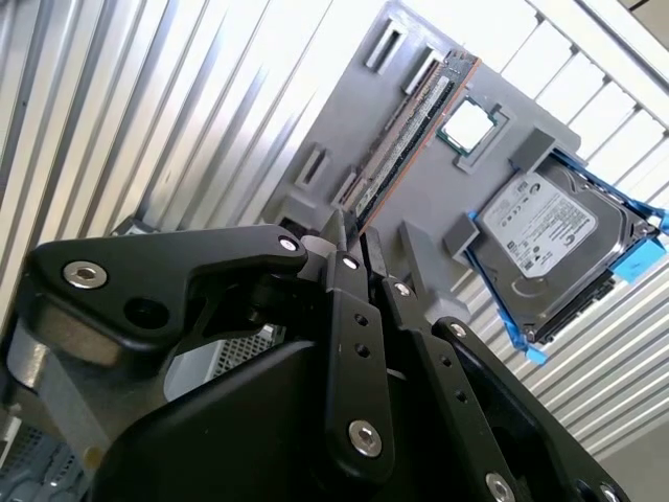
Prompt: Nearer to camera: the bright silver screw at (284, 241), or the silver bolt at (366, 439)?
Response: the silver bolt

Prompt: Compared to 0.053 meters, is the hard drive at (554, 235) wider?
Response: yes

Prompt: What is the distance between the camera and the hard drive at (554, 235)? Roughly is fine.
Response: 0.29 meters

